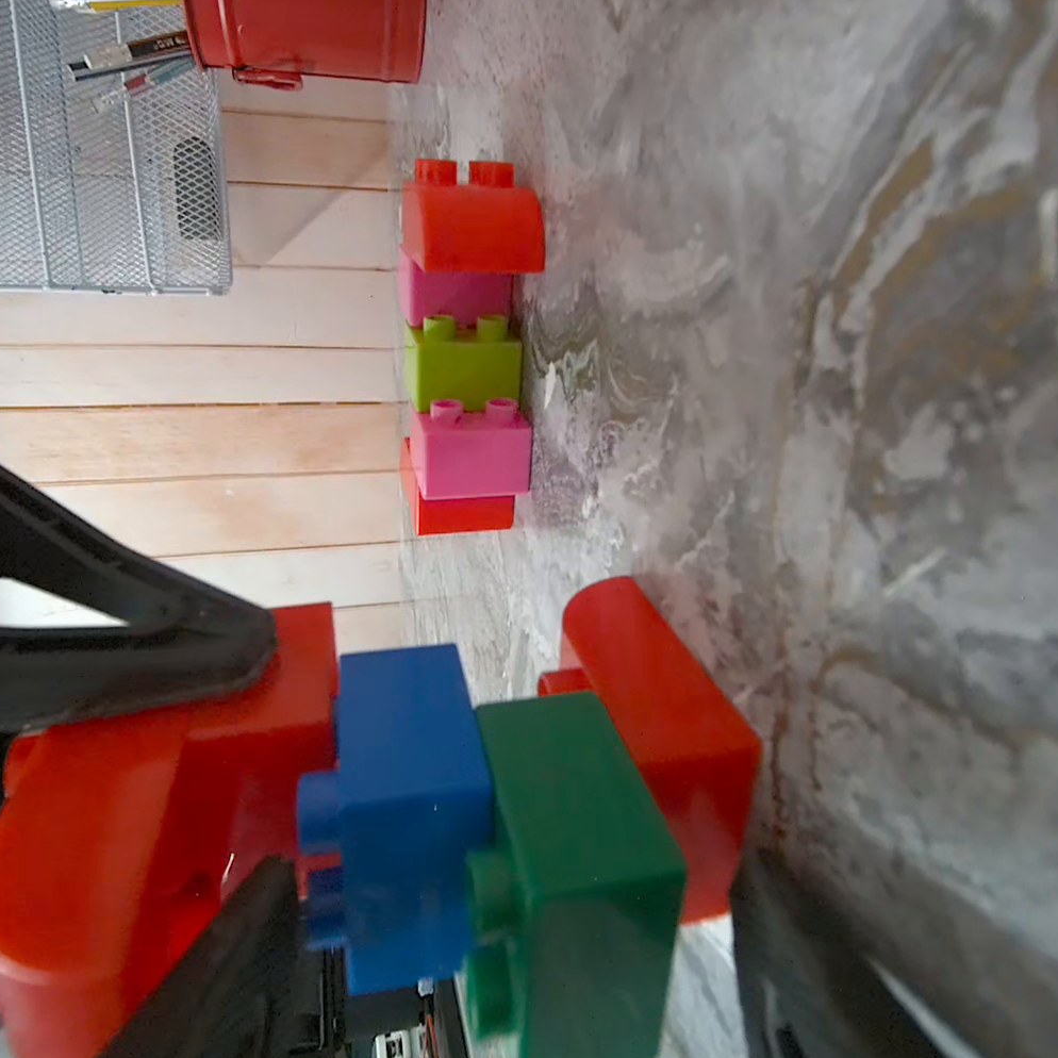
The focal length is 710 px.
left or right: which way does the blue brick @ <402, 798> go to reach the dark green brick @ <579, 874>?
right
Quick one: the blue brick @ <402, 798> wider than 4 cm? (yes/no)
no
